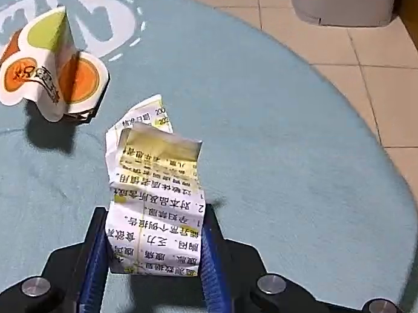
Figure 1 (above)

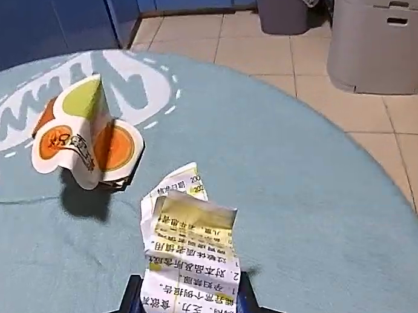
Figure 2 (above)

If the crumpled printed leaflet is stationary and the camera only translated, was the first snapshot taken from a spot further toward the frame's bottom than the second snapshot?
Yes
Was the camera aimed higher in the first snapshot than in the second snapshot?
No
